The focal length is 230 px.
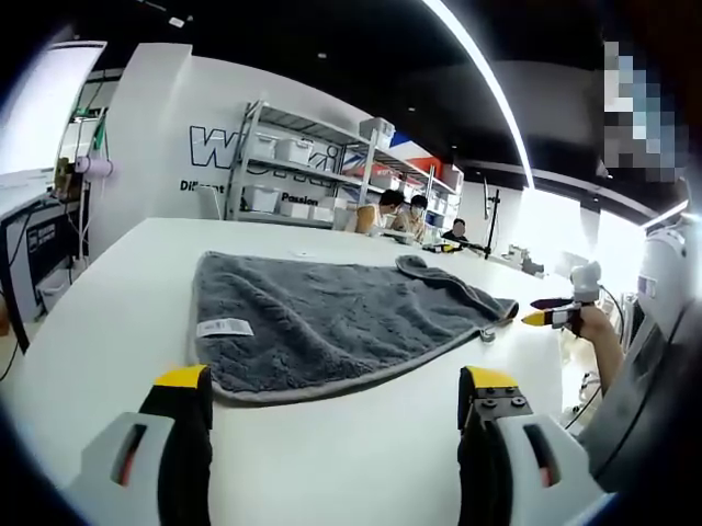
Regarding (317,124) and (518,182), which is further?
(518,182)

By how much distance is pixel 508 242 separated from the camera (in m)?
4.873

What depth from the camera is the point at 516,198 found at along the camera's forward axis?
188.85 inches

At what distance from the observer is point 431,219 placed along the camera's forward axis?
16.467 ft

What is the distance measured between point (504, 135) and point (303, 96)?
349.2cm

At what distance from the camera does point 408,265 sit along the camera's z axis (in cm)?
57.0

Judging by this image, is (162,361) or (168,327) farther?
(168,327)

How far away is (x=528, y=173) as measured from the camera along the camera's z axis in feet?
11.956

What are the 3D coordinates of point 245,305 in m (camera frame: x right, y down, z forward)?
(-0.109, 0.045, 0.236)

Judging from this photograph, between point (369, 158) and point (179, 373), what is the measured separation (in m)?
2.890

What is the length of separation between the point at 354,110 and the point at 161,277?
360.7 cm

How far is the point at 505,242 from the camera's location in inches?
194.23

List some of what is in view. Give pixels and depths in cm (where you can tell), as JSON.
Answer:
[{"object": "grey towel", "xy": [329, 318], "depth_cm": 25.1}, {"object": "white worktop", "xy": [99, 340]}, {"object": "white care label", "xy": [224, 328], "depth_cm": 18.3}]

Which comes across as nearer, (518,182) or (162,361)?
(162,361)

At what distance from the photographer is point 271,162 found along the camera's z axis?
76.56 inches

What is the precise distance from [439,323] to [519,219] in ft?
20.993

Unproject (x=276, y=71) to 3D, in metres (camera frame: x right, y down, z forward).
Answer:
(-0.850, -2.422, 2.059)

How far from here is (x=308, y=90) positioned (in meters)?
2.415
